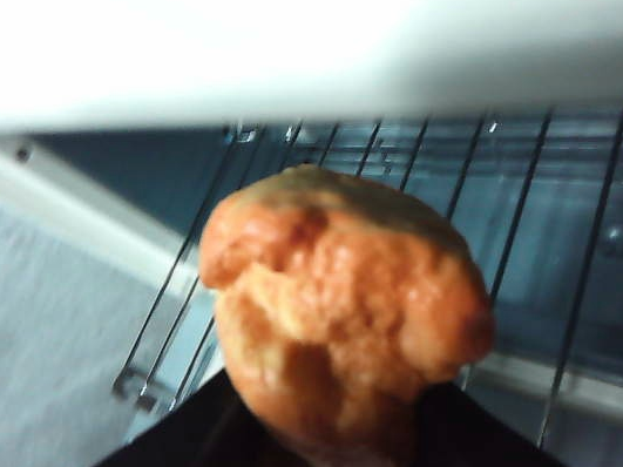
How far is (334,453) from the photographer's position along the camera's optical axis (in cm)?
8.0

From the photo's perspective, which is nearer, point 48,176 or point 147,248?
point 48,176

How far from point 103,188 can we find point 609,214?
0.21m

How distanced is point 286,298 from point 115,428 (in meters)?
0.32

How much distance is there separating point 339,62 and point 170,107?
4.1 cm

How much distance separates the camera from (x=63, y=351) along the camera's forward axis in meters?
0.42

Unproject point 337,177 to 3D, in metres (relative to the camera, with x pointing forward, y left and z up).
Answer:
(0.099, -0.005, 0.011)

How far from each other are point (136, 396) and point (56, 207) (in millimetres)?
167

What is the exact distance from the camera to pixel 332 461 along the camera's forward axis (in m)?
0.08

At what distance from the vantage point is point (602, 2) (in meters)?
0.06

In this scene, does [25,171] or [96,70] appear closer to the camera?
[96,70]

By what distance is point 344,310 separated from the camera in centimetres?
7.8

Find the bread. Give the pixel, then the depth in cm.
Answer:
(340, 298), 7.8 cm

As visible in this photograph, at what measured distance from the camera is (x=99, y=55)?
11.3 cm

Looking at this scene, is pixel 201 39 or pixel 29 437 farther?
pixel 29 437

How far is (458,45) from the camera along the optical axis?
71mm

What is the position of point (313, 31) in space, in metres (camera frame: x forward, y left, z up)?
(0.080, 0.000, 0.031)

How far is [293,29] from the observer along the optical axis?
0.270ft
